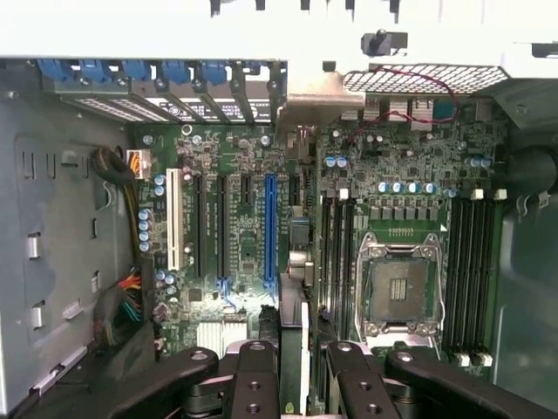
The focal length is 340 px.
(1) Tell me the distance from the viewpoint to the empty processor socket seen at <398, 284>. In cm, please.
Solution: Roughly 31 centimeters.
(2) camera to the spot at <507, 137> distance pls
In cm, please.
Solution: Roughly 30 centimeters.
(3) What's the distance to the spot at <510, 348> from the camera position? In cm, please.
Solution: Roughly 29 centimeters.
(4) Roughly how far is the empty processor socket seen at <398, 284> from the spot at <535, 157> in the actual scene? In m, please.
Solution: Roughly 0.15 meters.
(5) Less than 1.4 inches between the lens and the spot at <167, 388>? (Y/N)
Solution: N.
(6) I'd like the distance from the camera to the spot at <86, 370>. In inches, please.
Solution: Roughly 8 inches.
